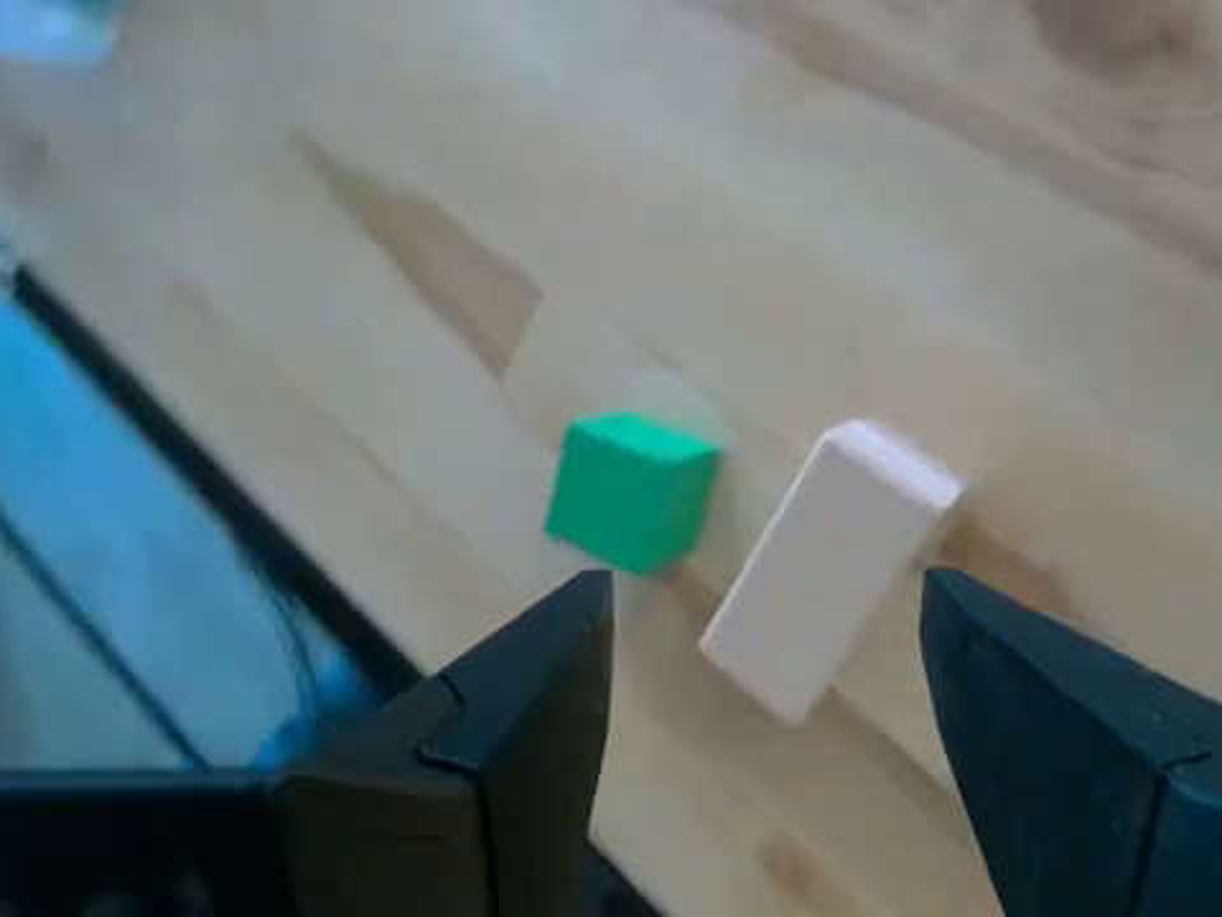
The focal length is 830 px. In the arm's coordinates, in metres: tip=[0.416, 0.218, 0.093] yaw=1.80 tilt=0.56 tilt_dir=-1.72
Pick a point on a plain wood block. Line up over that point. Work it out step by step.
Plain wood block: at (871, 497)
Spot straight below the gripper: (917, 507)
Offset right in the picture ≈ -0.009 m
Offset up in the picture ≈ 0.001 m
Picture right, in the arm's axes = (cos(yaw), sin(yaw)) = (cos(1.80), sin(1.80)) = (-0.227, 0.974)
Picture up, in the arm's axes = (-sin(yaw), cos(yaw)) = (-0.974, -0.227)
Move = offset right × picture right + offset up × picture up = -0.009 × (-0.227, 0.974) + 0.001 × (-0.974, -0.227) = (0.001, -0.009) m
New position = tip + move = (0.416, 0.218) + (0.001, -0.009) = (0.417, 0.209) m
Length of the move = √(0.001² + (-0.009)²) = 0.009 m
Lined up to begin with (within 0.02 m)? 0.009 < 0.02, so yes
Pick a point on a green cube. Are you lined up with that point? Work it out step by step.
Green cube: at (635, 467)
Spot straight below the gripper: (917, 507)
Offset right in the picture ≈ -0.065 m
Offset up in the picture ≈ 0.003 m
Picture right, in the arm's axes = (cos(yaw), sin(yaw)) = (cos(1.80), sin(1.80)) = (-0.227, 0.974)
Picture up, in the arm's axes = (-sin(yaw), cos(yaw)) = (-0.974, -0.227)
Move = offset right × picture right + offset up × picture up = -0.065 × (-0.227, 0.974) + 0.003 × (-0.974, -0.227) = (0.012, -0.064) m
New position = tip + move = (0.416, 0.218) + (0.012, -0.064) = (0.428, 0.154) m
Length of the move = √(0.012² + (-0.064)²) = 0.065 m
Lined up (within 0.02 m)? 0.065 ≥ 0.02, so no
